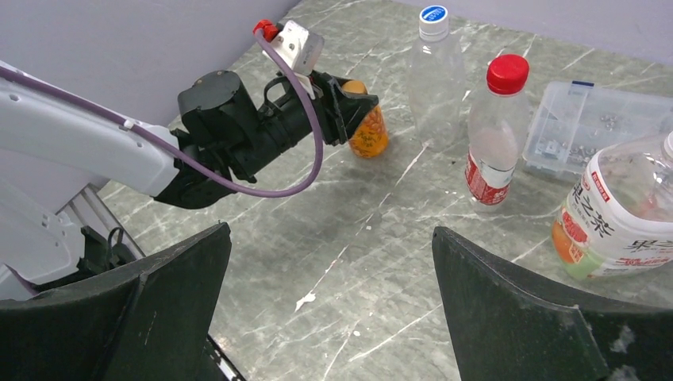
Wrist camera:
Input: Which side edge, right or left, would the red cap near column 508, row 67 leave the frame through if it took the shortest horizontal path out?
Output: Right.
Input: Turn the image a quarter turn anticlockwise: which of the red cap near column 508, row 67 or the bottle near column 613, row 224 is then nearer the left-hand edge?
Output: The red cap.
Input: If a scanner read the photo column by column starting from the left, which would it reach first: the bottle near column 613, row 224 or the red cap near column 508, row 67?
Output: The red cap.
